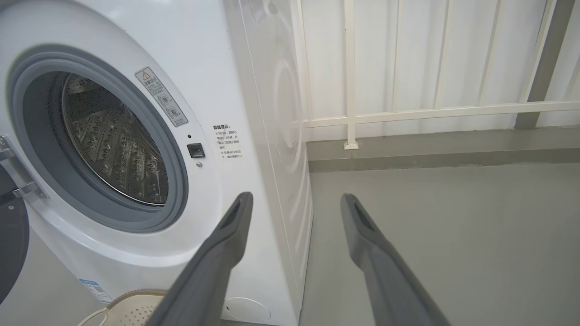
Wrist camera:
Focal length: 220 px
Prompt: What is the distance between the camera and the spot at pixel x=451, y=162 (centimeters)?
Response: About 96.3 centimeters

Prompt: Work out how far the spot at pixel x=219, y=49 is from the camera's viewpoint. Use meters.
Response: About 0.230 meters

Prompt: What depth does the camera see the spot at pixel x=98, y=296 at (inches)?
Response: About 22.9 inches

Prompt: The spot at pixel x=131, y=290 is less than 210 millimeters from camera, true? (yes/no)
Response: No

